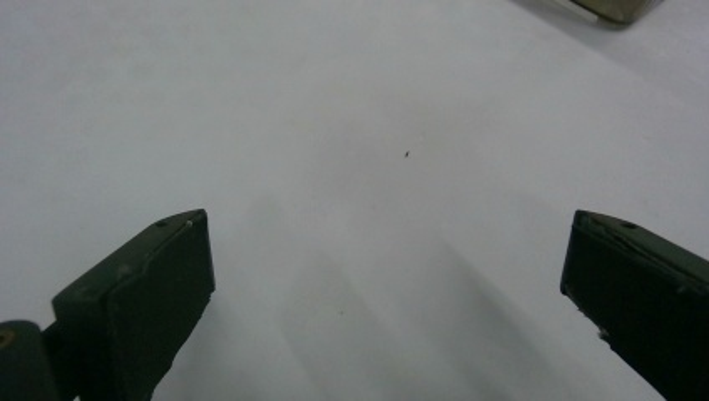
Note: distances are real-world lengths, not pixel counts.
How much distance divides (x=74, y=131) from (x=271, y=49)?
92mm

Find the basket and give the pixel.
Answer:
[616,7]

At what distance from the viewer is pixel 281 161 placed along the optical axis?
0.477ft

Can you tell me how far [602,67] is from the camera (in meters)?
0.172

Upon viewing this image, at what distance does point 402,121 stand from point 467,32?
0.223ft

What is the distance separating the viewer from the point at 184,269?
0.078m

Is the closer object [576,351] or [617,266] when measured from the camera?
[617,266]

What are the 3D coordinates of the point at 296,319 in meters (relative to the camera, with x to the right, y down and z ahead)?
(-0.018, 0.039, 0.117)

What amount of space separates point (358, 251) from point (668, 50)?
0.185 metres

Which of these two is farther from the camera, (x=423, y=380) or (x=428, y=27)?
(x=428, y=27)

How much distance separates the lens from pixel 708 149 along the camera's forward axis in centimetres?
15.0

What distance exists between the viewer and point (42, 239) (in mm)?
129

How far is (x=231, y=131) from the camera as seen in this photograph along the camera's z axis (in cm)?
15.2

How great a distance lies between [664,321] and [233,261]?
11.5cm

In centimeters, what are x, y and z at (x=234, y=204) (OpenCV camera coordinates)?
(-4.5, 0.2, 13.6)

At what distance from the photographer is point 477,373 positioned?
11.0 cm

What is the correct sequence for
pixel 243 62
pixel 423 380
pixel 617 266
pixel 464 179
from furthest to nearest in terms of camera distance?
pixel 243 62 → pixel 464 179 → pixel 423 380 → pixel 617 266

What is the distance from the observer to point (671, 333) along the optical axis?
0.203 feet
